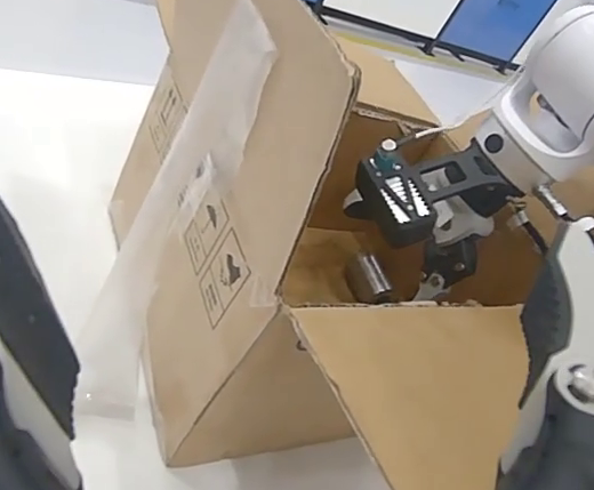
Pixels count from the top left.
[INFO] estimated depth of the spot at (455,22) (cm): 415.3
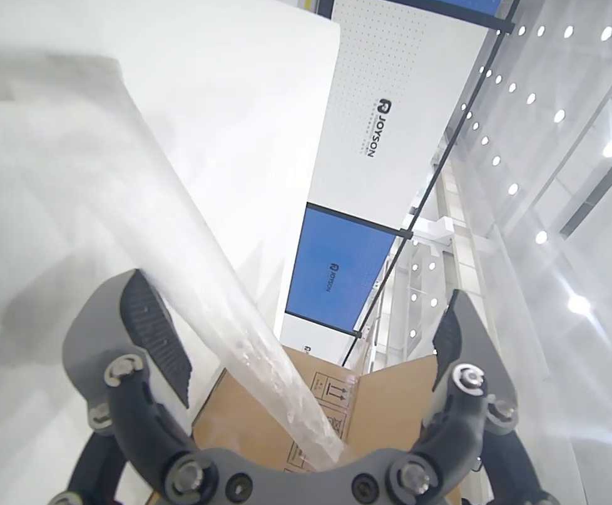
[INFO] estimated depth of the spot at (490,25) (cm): 175.7
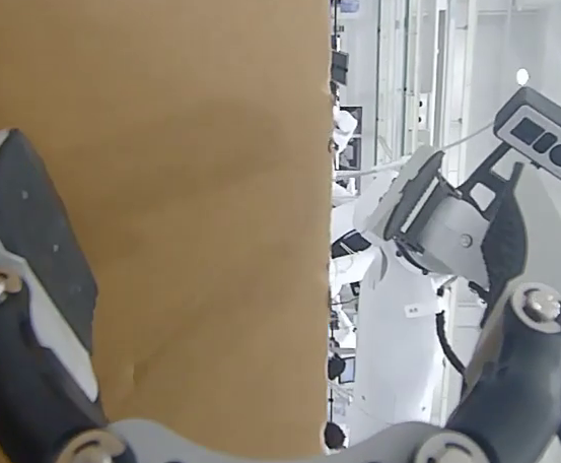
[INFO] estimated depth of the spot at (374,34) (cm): 601.6
